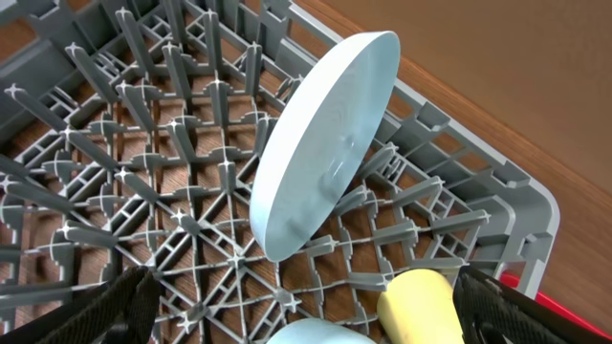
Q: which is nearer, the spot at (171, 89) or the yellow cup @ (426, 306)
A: yellow cup @ (426, 306)
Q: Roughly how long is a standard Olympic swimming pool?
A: An Olympic swimming pool is 50 metres long.
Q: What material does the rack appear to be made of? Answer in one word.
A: Plastic
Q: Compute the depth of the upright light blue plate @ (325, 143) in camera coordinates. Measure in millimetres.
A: 278
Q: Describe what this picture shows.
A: A grey dish rack with prongs sits on a brown surface, holding a pale blue plate along with another pale blue item and a yellow item, with dark gripper tips at the bottom edge.
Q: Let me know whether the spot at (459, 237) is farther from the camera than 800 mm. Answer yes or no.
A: No
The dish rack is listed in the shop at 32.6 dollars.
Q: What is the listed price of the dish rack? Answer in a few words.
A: 32.6 dollars
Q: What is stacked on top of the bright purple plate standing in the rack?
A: The plate is pale blue, with nothing stacked on it.
